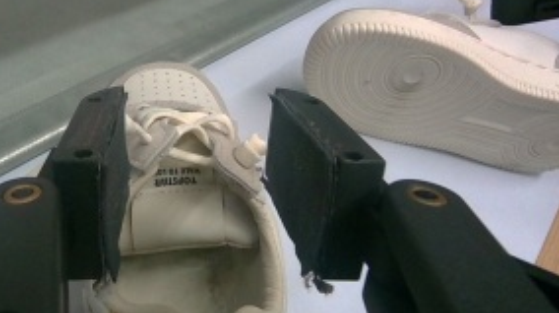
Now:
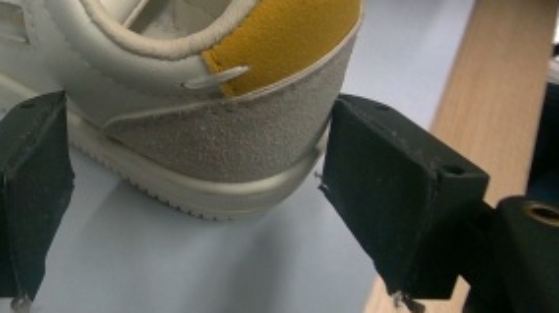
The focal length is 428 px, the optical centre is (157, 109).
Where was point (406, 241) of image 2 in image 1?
on the gripper
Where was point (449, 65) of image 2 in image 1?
[539, 255]
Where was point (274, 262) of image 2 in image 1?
out of view
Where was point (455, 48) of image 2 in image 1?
[545, 242]
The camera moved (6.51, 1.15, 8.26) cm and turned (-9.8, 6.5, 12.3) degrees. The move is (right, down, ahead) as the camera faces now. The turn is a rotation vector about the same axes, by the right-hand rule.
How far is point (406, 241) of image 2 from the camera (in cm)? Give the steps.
Same point in image 1: it moves with the camera, so can't triangulate
Depth ≈ 7.2 cm
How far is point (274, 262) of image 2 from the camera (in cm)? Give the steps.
Same point in image 1: out of view, so can't triangulate
Depth ≈ 11.1 cm
